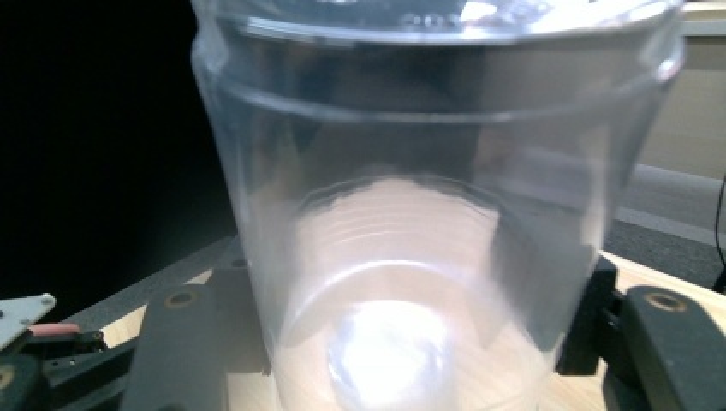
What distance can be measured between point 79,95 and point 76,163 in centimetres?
14.0

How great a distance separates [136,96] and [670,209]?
1.840m

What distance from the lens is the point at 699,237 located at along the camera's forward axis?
1.401 meters

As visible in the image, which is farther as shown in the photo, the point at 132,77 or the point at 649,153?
the point at 649,153

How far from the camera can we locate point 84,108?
0.750 m

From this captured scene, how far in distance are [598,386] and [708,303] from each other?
0.508 feet

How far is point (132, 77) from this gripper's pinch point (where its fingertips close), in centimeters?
88.1

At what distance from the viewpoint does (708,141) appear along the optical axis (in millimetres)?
1262

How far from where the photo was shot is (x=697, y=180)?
52.95 inches

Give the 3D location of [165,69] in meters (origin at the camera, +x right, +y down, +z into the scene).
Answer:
(-0.435, -0.300, 0.817)

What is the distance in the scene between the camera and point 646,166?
1452 mm

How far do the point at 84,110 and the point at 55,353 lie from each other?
654mm

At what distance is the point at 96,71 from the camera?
74.4cm

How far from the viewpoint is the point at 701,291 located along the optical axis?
363 mm

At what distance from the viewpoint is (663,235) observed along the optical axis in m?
1.464

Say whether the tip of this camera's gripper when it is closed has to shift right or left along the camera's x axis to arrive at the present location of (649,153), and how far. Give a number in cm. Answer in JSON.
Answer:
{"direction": "right", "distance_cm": 109.2}

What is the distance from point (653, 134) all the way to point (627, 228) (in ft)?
1.292

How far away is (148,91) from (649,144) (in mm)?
1670

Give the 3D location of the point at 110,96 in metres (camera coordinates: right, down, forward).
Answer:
(-0.526, -0.226, 0.772)

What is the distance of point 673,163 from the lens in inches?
53.95

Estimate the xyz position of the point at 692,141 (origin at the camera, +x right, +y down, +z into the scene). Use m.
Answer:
(1.158, -0.224, 1.295)
